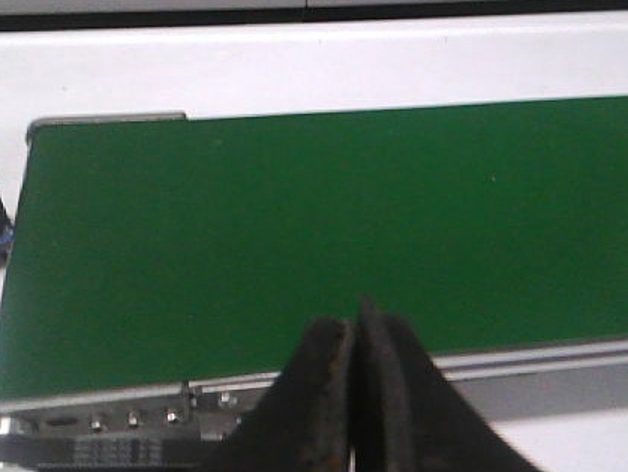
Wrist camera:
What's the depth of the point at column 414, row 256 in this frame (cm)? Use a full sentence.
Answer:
From the lens, the point at column 414, row 256 is about 34.1 cm away.
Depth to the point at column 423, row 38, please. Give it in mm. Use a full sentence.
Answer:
The depth of the point at column 423, row 38 is 549 mm.
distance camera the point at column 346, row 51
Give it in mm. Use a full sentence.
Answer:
Relative to the camera, the point at column 346, row 51 sits at a depth of 536 mm.
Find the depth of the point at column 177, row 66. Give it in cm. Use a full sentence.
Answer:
Measured from the camera, the point at column 177, row 66 is 51.9 cm away.
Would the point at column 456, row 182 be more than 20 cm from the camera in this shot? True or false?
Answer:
true
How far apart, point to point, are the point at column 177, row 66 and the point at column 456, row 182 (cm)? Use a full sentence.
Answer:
Going straight from the point at column 177, row 66 to the point at column 456, row 182 covers 24.3 cm.
